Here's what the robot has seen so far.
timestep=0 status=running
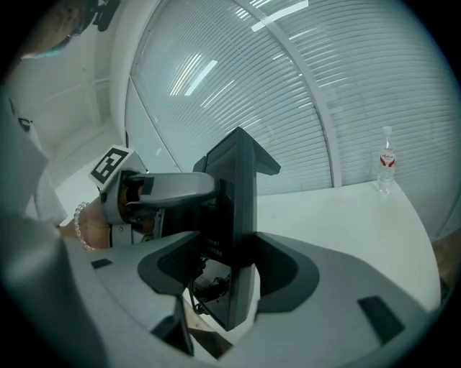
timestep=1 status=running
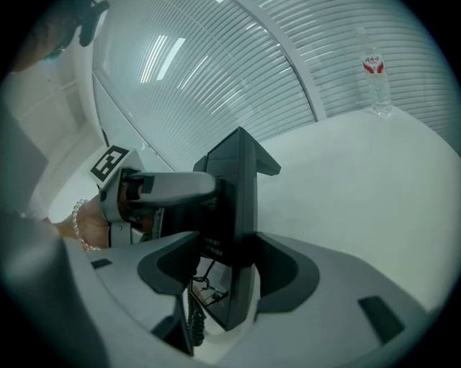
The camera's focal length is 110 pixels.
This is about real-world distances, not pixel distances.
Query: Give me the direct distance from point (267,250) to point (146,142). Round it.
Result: 115 centimeters
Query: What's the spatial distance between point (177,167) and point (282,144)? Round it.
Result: 87 centimeters
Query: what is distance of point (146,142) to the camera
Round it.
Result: 80 centimeters
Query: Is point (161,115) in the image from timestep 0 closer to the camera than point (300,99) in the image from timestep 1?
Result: nope
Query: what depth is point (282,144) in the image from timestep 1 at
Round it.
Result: 32 centimeters
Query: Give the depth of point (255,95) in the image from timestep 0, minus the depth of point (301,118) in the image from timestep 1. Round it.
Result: 6 centimeters
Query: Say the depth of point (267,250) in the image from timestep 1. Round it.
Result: 8 centimeters
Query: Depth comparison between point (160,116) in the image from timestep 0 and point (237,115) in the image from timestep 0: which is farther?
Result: point (160,116) in the image from timestep 0
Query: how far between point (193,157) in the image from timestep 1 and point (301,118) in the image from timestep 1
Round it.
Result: 66 centimeters
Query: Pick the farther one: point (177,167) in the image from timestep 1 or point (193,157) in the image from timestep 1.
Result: point (177,167) in the image from timestep 1
